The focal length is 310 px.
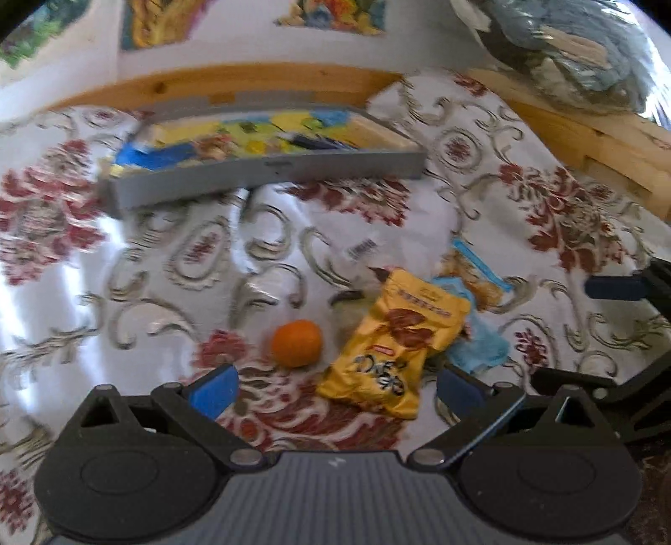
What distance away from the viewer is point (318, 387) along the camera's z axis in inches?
7.46

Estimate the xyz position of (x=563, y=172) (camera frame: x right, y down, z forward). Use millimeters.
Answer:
(273, -144, 284)

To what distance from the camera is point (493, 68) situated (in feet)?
1.73

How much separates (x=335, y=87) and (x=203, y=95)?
0.782 ft

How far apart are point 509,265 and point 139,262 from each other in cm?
35.7

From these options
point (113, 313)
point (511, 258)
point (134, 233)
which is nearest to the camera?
point (113, 313)

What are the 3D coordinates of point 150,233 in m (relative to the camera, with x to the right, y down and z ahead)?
(-0.185, -0.057, 0.262)

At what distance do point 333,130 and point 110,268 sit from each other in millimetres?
384

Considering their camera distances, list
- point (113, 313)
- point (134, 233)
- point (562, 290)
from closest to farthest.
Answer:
point (113, 313) < point (562, 290) < point (134, 233)

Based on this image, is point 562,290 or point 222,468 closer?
point 222,468

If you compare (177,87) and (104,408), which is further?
(177,87)

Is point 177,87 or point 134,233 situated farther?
point 177,87

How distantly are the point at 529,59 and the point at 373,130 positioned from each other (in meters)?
0.36

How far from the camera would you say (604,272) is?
0.734 feet

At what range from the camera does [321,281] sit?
0.830ft

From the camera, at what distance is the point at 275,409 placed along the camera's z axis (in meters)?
0.18

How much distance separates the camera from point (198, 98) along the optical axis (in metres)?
0.40

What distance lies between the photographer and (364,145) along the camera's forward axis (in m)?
0.39

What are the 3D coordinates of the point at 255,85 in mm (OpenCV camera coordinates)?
(-141, -349, 431)

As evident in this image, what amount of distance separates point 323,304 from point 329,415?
0.306 ft

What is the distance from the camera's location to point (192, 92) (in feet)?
1.29

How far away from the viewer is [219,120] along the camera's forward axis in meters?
0.42

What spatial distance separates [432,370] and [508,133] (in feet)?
1.13
